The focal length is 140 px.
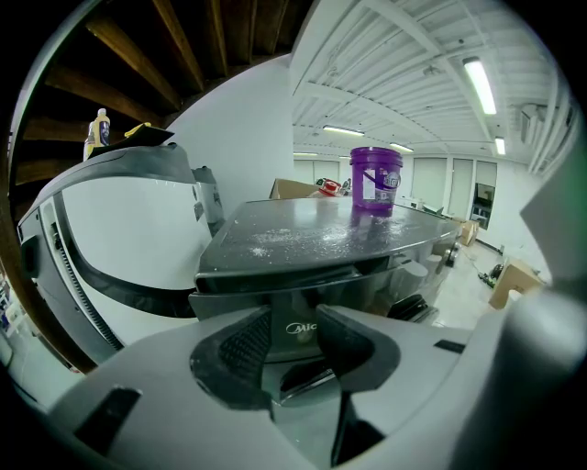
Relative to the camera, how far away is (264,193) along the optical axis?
4.821 feet

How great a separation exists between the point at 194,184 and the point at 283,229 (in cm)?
47.9

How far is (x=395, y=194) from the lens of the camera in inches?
14.42

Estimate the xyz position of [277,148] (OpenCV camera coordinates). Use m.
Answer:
(-0.161, -0.978, 1.372)

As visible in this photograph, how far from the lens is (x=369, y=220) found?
0.266 meters

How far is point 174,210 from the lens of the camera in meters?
0.287

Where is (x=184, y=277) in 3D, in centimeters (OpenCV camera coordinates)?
(-28.1, 10.8, 30.2)

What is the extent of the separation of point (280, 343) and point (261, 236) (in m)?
0.141

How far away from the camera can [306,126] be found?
3.410 m

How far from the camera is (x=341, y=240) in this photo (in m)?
0.180

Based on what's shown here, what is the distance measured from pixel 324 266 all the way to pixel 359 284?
37 millimetres

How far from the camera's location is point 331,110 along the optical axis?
8.184 feet

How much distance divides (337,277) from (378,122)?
14.876 feet

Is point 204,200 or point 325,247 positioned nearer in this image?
point 325,247

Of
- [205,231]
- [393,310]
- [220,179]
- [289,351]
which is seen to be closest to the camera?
[289,351]

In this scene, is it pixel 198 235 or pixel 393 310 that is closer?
pixel 393 310

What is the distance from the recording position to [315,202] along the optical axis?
0.511m

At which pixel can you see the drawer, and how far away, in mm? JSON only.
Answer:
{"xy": [298, 326], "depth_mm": 113}
